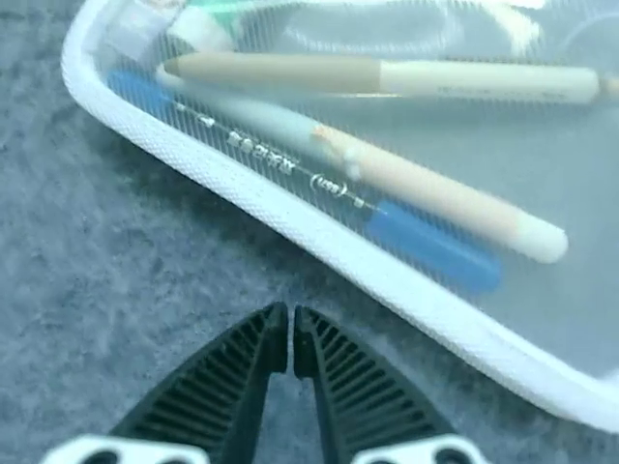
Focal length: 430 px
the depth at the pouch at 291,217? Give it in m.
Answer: Looks like 0.138m.
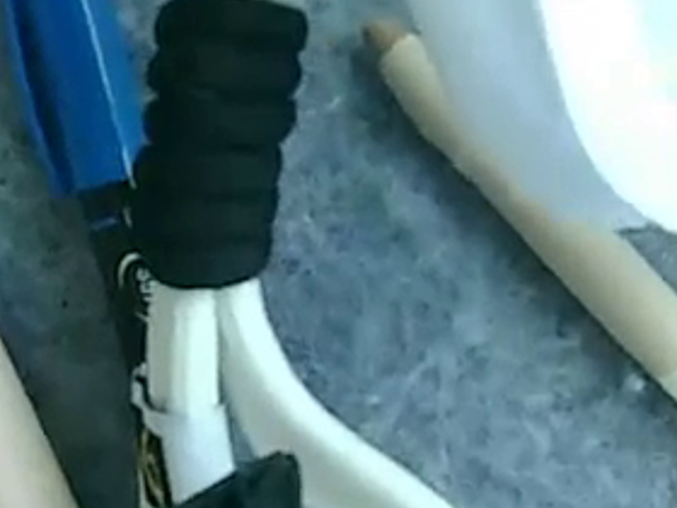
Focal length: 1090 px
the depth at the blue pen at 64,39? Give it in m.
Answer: Looks like 0.155m.
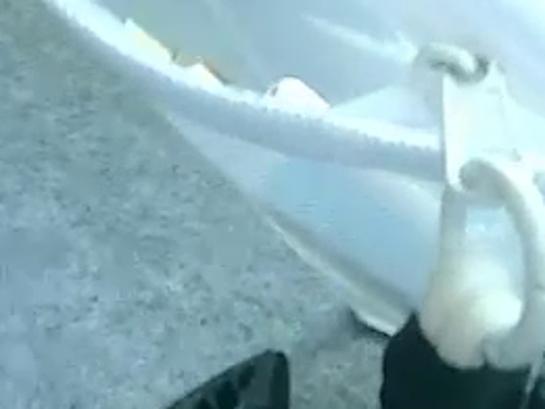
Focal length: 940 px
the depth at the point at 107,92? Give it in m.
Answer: Looks like 0.470m.
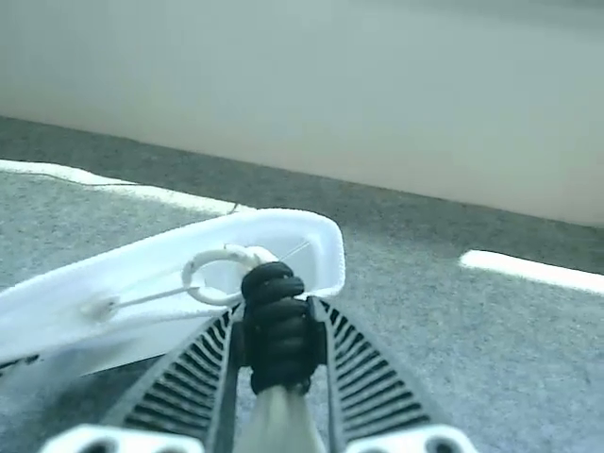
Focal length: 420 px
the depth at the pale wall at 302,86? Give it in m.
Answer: Looks like 0.479m.
